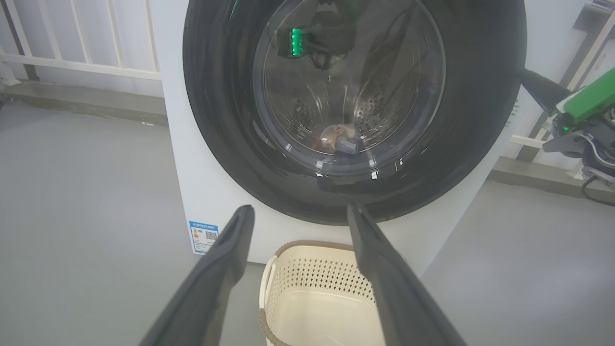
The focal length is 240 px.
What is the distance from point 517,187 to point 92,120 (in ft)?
7.805

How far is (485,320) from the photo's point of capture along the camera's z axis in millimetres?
598

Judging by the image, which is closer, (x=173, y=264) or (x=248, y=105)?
(x=248, y=105)

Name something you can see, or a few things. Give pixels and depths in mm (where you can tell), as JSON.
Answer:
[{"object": "glass bowl", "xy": [348, 81]}, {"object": "clothes", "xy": [338, 140]}, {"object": "drum", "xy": [297, 110], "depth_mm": 409}]

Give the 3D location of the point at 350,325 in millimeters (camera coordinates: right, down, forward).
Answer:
(99, 330, 547)

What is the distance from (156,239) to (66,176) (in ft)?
1.673

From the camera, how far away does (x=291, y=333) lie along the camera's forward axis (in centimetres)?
51.3

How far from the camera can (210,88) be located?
35.8cm

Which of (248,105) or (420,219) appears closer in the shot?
(248,105)

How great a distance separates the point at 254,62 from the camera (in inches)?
14.44

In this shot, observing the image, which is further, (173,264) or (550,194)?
(550,194)

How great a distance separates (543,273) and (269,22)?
43.49 inches

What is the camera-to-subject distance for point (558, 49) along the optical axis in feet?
1.040

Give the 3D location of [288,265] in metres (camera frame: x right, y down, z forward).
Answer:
(-0.048, 0.190, 0.555)

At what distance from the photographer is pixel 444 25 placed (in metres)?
0.303

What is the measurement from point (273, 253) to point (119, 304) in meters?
0.353

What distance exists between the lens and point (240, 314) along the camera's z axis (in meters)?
0.527

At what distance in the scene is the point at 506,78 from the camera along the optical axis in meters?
0.308
